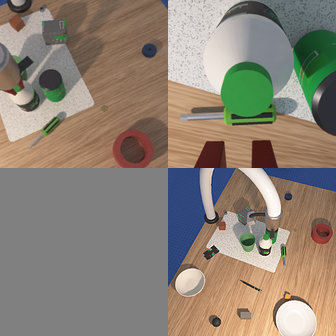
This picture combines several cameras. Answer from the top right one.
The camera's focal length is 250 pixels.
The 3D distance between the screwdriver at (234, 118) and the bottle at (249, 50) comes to 17 cm.
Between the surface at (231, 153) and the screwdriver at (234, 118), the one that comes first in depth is the screwdriver at (234, 118).
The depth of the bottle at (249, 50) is 16 cm.
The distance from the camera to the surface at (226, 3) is 28 cm.
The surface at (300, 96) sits 33 cm from the camera.
